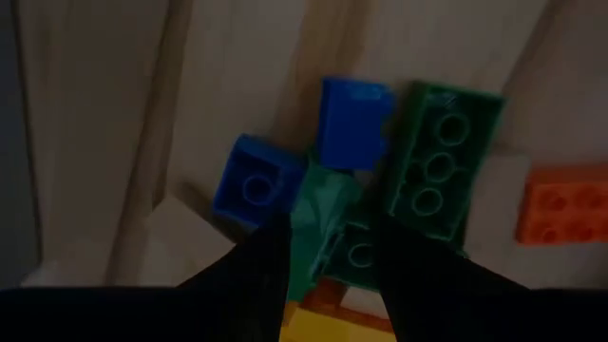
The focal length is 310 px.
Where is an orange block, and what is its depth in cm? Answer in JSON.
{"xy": [564, 208], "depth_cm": 14.0}
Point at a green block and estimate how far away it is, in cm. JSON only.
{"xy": [448, 123], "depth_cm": 12.6}
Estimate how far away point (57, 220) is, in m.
0.160
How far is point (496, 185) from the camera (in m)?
0.140
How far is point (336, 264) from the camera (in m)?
0.144
